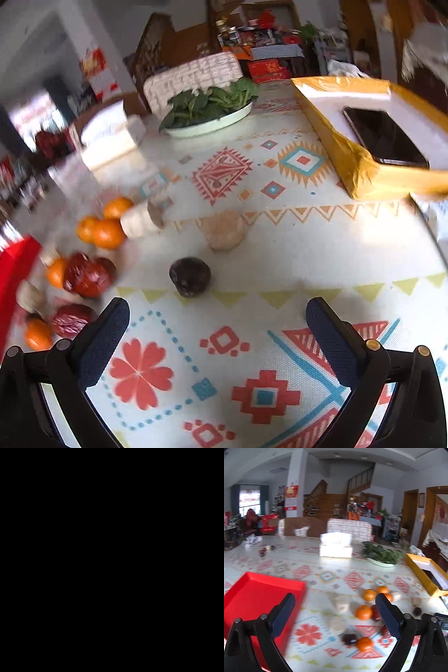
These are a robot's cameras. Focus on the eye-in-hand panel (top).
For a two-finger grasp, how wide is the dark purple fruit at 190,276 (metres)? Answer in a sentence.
A gripper closing on the dark purple fruit at 190,276 needs an opening of about 0.025 meters.

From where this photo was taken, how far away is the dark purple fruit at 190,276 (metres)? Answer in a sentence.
The distance from the camera to the dark purple fruit at 190,276 is 0.129 meters.

